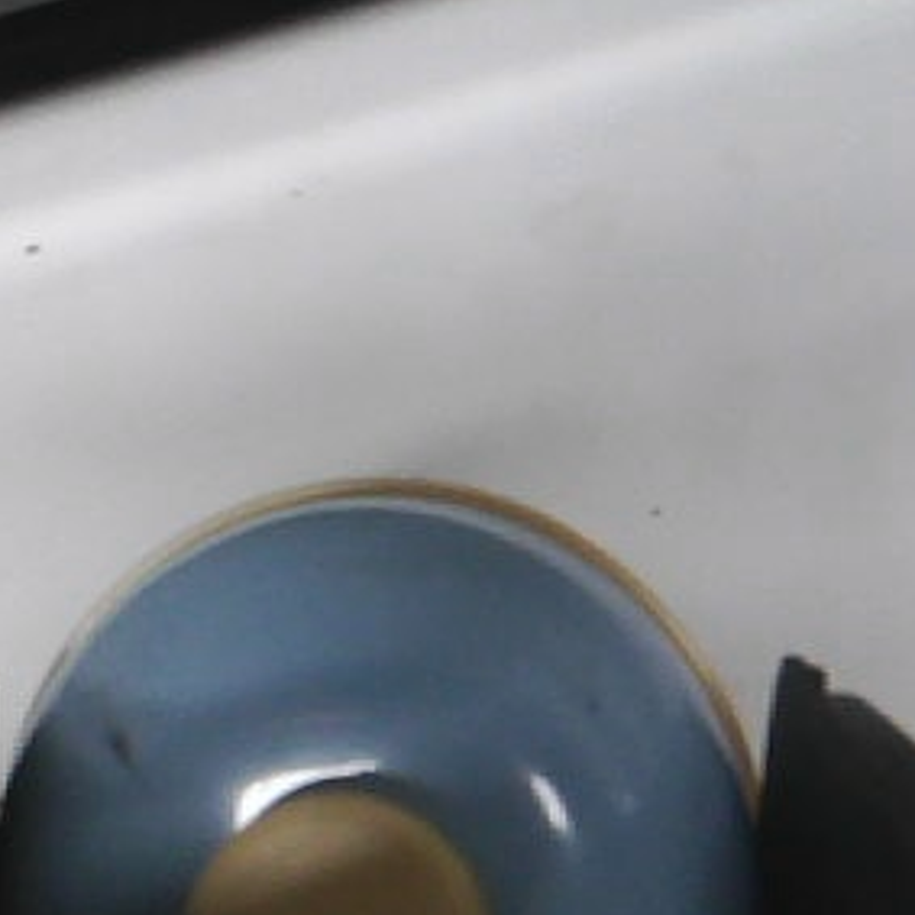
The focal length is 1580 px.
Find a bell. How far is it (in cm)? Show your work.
Position in the image: (376, 900)
Edge pixels: (1, 882), (751, 882)
Span in pixels = 751 - 1 = 750 px
Real span: about 5.0 cm
Depth = focal length * real span / span in pixels = 1580 * 5.0 / 750 = 10.5 cm
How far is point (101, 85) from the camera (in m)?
0.222
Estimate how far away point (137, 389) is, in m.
0.218
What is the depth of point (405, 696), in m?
0.100
